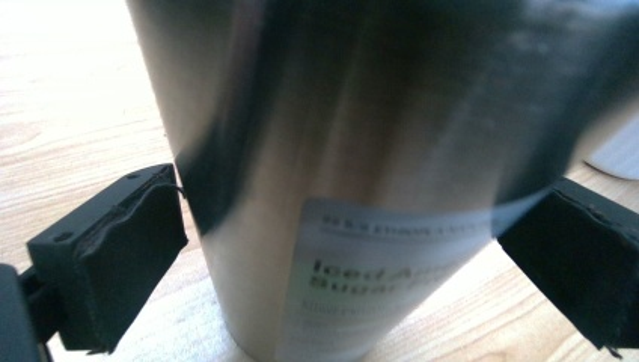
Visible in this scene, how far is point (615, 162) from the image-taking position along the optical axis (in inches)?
9.92

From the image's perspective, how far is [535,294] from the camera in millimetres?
187

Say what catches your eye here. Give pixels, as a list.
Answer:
- tumbler [362,151]

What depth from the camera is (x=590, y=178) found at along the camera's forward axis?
25.5 cm

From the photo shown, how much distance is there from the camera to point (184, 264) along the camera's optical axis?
172mm

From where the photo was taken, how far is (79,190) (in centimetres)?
19.1

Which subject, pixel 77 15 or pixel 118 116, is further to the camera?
pixel 77 15

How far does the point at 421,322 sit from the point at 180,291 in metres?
0.124

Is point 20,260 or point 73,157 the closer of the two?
point 20,260

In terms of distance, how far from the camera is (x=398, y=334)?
0.164 metres

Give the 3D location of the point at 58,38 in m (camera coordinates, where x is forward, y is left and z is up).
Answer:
(0.281, 0.227, 0.124)

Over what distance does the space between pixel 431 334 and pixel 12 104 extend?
307 millimetres

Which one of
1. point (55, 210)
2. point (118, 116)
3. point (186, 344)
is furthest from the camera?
point (118, 116)

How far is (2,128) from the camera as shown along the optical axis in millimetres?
212

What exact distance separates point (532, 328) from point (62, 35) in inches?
16.27

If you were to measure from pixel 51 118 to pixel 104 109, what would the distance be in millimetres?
32

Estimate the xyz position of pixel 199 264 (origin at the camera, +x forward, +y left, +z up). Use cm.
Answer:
(17.3, 6.4, -4.4)

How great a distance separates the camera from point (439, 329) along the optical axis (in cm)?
16.8
